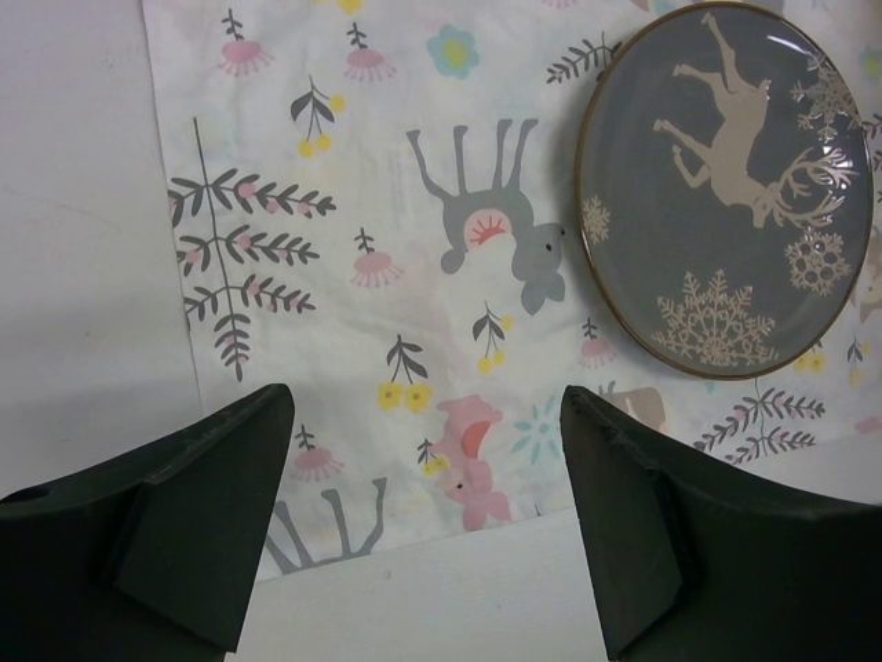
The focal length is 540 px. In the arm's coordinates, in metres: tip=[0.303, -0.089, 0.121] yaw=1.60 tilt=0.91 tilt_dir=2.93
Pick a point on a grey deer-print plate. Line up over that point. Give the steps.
Grey deer-print plate: pixel (724, 185)
Where the gripper would land: (361, 369)
Gap right in the image ≈ 0.215 m
Gap up in the image ≈ 0.104 m
Image right, in the arm's axes = (cos(yaw), sin(yaw)) = (cos(1.60), sin(1.60)) = (-0.029, 1.000)
Image up, in the arm's axes = (-sin(yaw), cos(yaw)) = (-1.000, -0.029)
Move = gap right × image right + gap up × image up = 0.215 × (-0.029, 1.000) + 0.104 × (-1.000, -0.029) = (-0.110, 0.212) m
New position = tip + move = (0.303, -0.089) + (-0.110, 0.212) = (0.193, 0.123) m
Length of the move = √((-0.110)² + 0.212²) = 0.239 m
Lined up before the move (within 0.02 m)? 0.239 ≥ 0.02, so no
